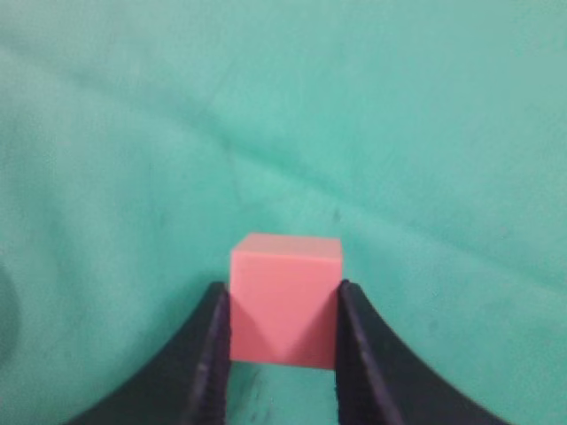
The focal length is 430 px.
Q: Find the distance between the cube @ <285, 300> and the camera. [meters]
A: 0.122 meters
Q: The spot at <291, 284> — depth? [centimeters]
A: 12.2 centimeters
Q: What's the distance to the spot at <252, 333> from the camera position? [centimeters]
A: 12.1 centimeters
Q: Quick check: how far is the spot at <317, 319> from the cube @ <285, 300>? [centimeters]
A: 1.0 centimeters
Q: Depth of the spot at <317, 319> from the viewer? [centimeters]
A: 12.1 centimeters
